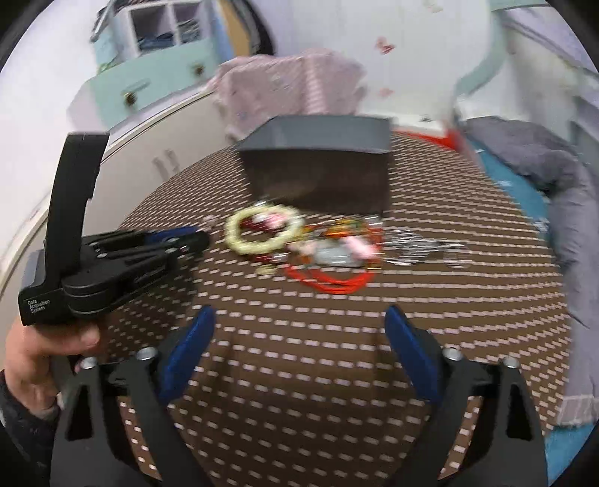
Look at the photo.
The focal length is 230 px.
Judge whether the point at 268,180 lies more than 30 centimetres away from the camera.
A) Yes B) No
B
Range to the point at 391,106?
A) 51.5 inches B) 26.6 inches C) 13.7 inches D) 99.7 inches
A
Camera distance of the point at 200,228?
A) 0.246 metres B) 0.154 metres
A
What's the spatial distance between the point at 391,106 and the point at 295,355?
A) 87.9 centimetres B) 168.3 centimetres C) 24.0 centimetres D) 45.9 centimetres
B
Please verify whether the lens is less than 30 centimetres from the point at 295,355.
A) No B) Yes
B
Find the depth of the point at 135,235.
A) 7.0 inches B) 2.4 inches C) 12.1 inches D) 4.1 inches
A
